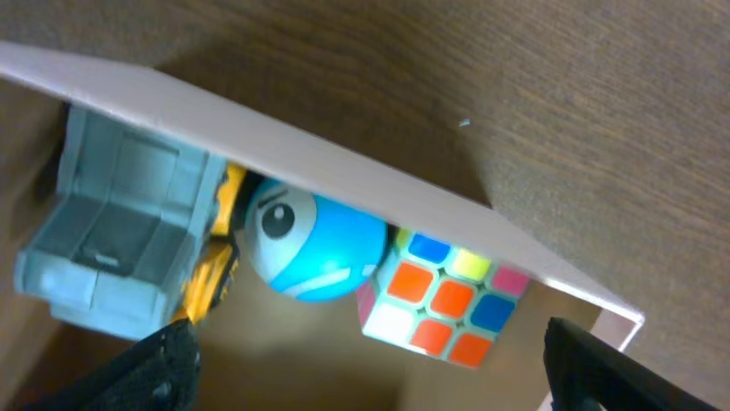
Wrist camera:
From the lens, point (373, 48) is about 17.5 cm away.
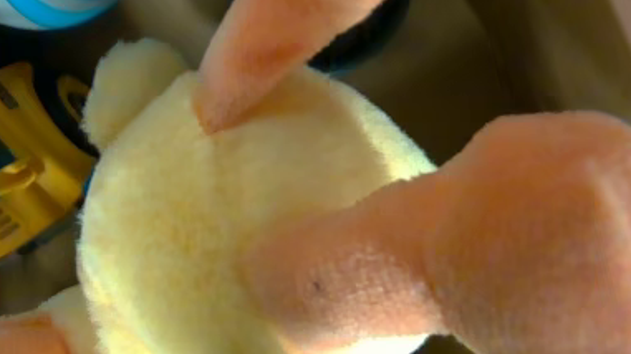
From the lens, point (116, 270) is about 8.9 cm away.
